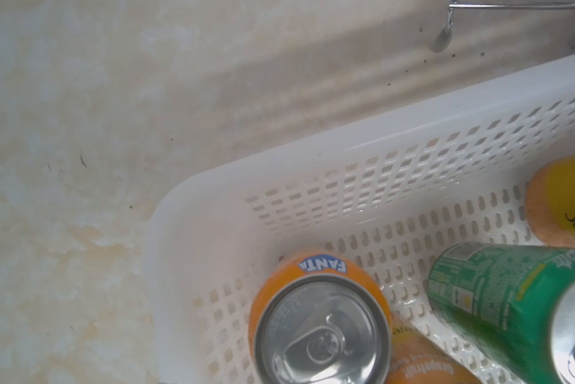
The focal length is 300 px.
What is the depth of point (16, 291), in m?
0.236
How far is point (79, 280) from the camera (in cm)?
23.6
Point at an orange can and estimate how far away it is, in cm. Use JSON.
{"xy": [318, 337], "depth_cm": 11.5}
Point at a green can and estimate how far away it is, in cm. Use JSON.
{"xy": [568, 317], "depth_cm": 11.9}
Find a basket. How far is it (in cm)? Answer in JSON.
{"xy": [407, 182], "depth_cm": 18.7}
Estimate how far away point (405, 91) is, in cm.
23.4
